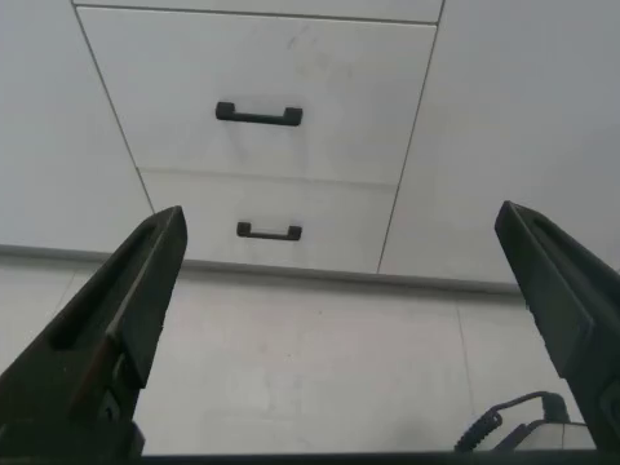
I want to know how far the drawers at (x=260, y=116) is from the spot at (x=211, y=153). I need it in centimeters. 10.4 centimeters.
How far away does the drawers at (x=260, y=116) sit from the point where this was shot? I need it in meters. 0.488 meters.
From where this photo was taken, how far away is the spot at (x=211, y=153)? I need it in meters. 0.558 meters.
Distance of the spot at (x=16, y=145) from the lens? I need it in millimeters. 571 millimeters.
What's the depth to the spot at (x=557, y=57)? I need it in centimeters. 42.9 centimeters.
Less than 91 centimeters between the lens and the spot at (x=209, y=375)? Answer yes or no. Yes.
